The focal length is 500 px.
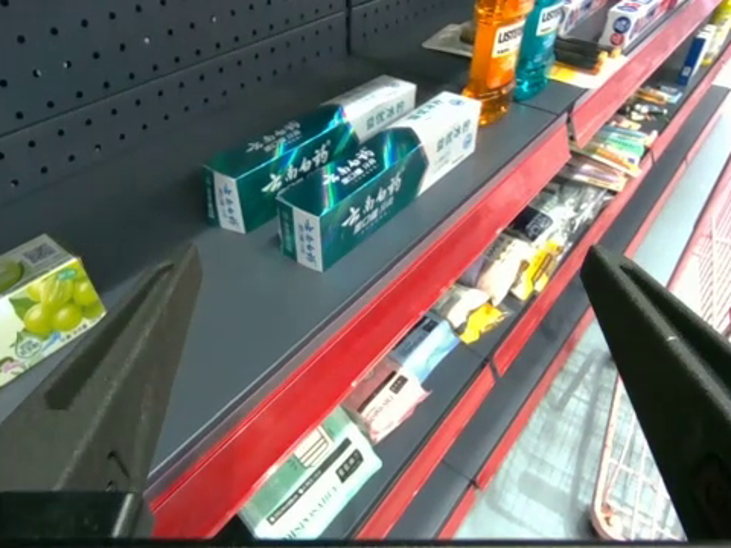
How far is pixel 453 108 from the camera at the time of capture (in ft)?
1.380

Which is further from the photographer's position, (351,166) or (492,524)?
(492,524)

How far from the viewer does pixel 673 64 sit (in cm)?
158.9

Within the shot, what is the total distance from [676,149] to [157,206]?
7.119 ft

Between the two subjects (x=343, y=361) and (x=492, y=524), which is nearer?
(x=343, y=361)

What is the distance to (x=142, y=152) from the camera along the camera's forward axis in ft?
1.562

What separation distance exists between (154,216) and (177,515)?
242 mm

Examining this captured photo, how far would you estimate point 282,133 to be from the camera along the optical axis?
1.282ft

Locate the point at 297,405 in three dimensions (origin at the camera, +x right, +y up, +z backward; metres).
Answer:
(-0.040, -0.077, -0.289)

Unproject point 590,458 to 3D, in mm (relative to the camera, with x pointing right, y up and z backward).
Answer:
(554, -458, -1228)

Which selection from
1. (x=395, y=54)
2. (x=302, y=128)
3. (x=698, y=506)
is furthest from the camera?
(x=395, y=54)

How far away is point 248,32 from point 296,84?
0.079 meters

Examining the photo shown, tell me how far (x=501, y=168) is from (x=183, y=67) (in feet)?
1.070

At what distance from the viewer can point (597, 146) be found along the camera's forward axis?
1232mm

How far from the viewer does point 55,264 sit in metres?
0.282

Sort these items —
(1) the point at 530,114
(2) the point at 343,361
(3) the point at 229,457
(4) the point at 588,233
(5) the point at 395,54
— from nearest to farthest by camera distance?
(3) the point at 229,457 → (2) the point at 343,361 → (1) the point at 530,114 → (5) the point at 395,54 → (4) the point at 588,233

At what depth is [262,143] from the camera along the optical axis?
38.0 cm

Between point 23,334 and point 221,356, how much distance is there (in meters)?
0.111

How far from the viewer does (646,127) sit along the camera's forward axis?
4.448 feet

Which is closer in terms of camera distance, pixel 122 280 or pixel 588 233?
pixel 122 280

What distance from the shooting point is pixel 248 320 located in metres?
0.311

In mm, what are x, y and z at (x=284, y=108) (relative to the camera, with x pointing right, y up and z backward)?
(-90, 181, -546)

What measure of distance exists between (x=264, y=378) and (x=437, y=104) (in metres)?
0.280
